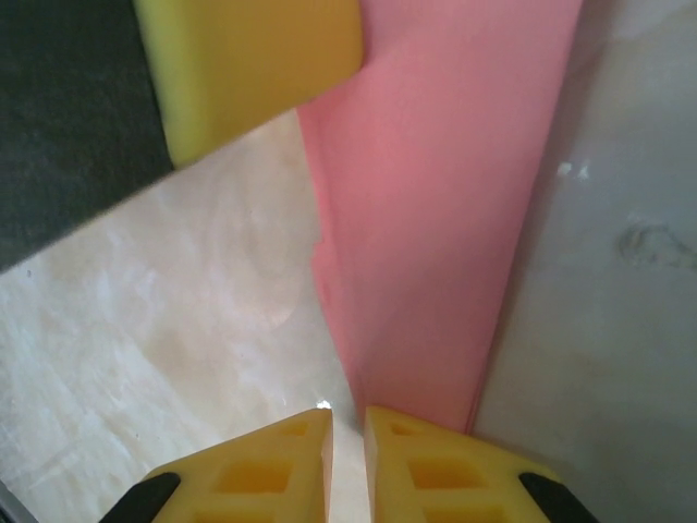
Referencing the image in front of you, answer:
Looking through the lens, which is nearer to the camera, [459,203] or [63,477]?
[459,203]

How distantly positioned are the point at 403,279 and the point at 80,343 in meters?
0.155

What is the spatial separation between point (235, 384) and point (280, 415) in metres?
0.017

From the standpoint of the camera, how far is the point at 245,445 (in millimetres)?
73

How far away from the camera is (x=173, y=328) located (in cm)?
13.0

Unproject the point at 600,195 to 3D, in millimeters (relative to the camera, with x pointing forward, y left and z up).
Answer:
(60, -35, 10)

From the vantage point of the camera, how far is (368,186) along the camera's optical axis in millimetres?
80

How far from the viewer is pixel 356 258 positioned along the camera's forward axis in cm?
8.5

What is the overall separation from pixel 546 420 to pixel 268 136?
0.077 m

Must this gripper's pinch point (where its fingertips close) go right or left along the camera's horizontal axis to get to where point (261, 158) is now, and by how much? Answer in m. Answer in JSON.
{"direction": "left", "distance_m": 0.020}

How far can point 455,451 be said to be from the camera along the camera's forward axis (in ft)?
0.229

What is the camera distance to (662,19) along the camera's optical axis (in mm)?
52

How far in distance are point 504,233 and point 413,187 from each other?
0.058 feet

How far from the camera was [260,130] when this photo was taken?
9.3 centimetres

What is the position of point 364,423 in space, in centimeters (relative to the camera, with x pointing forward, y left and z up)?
(9.1, -0.3, -3.4)

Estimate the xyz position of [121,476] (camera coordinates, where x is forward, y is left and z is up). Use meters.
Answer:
(0.178, 0.096, -0.088)

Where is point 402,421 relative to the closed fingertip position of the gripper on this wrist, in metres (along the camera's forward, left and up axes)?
(-0.012, -0.010, 0.006)

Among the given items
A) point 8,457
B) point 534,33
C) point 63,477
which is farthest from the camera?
point 8,457

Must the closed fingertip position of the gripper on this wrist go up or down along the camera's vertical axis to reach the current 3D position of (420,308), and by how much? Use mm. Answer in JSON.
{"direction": "up", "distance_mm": 27}

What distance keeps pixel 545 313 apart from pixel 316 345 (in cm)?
5.0

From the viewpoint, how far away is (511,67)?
6.3 cm

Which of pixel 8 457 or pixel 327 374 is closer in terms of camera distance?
pixel 327 374

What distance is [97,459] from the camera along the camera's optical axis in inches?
7.43

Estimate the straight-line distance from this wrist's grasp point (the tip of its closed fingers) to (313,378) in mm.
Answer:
15

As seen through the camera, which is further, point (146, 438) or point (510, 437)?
point (146, 438)

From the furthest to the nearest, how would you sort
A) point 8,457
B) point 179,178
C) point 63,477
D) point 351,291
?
point 8,457 > point 63,477 > point 179,178 > point 351,291

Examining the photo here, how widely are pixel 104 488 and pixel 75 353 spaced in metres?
0.066
